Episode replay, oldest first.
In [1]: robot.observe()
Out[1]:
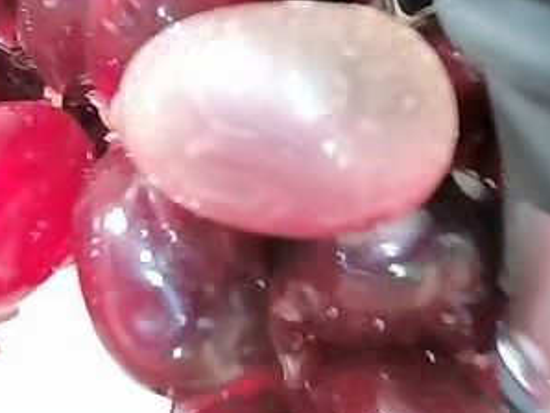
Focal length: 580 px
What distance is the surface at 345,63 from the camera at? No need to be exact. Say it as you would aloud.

seven centimetres

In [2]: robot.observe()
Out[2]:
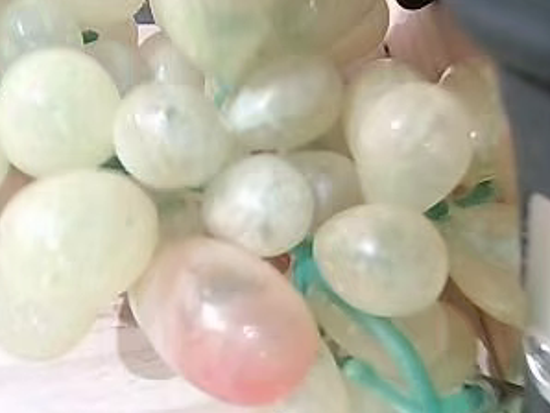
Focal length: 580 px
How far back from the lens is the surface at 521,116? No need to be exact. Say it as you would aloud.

six centimetres

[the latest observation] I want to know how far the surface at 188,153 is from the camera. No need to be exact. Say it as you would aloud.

ten centimetres

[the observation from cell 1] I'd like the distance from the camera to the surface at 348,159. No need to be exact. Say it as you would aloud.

seven centimetres

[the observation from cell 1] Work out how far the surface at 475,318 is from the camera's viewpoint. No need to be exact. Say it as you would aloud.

eight centimetres

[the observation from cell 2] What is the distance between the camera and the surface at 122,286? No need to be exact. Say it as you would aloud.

ten centimetres

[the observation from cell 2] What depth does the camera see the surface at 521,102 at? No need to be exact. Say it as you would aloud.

six centimetres

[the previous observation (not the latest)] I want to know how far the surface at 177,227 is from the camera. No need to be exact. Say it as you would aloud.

seven centimetres

